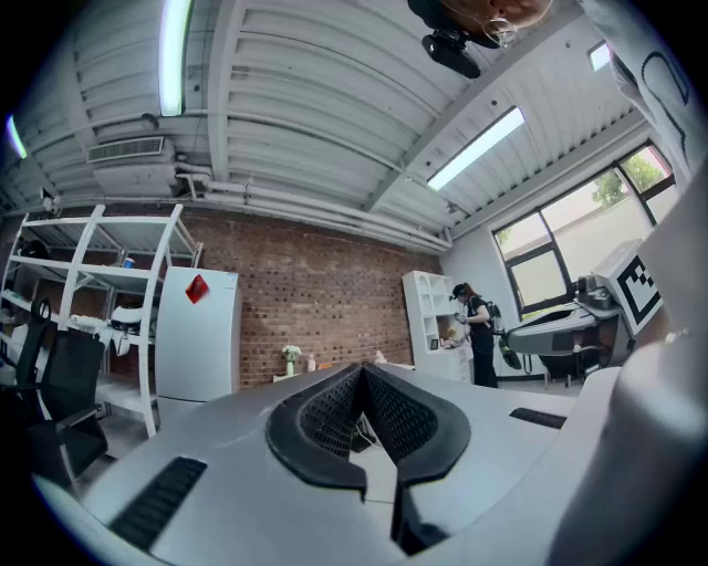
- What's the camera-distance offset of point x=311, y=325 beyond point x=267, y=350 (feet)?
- about 1.0 ft
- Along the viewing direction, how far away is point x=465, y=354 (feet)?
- about 5.9 ft
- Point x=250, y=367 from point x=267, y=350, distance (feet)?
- about 0.7 ft
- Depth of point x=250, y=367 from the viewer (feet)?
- about 4.3 ft
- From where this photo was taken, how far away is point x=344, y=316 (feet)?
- about 6.4 ft
